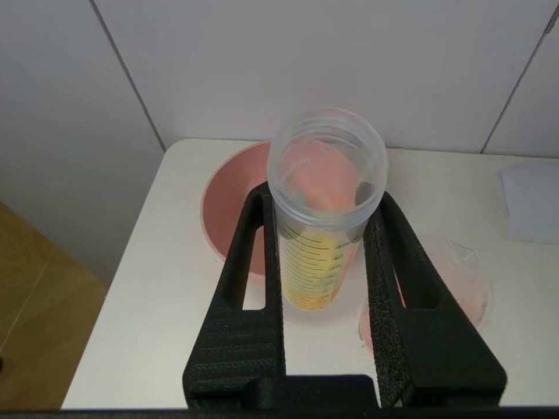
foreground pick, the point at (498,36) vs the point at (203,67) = the point at (498,36)
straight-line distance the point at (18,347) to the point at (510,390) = 131.2 cm
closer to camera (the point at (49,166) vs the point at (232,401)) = the point at (232,401)
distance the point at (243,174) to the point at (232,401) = 32.2 cm
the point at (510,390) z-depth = 30.4 cm
